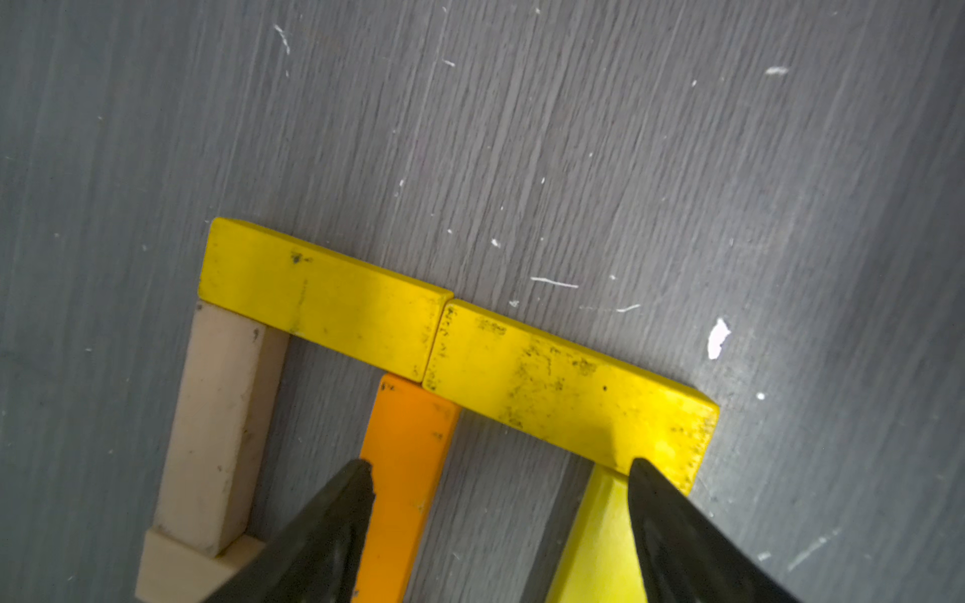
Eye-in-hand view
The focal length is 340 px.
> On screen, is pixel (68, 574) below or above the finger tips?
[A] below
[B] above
A
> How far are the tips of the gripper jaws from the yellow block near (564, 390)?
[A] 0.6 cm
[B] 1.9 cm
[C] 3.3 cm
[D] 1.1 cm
C
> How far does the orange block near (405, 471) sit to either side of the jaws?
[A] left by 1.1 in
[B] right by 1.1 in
A
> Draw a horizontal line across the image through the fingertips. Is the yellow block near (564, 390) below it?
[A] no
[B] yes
A
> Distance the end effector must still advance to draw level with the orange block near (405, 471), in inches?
0.6 in.
